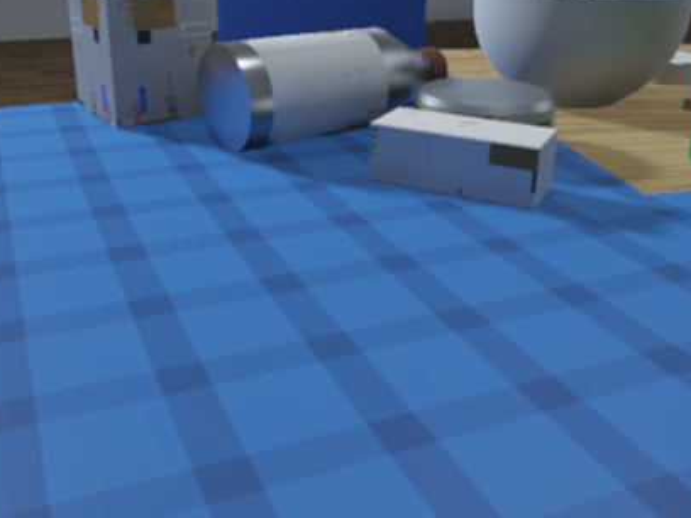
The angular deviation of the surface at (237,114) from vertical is 0°.
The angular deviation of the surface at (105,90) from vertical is 0°.
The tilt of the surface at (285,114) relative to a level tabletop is 80°.
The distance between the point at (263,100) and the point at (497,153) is 134 mm.
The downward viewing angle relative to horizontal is 25°.
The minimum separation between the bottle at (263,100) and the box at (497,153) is 40 mm.
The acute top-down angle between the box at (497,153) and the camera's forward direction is 64°.
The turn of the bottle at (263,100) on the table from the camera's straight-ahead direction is 53°.
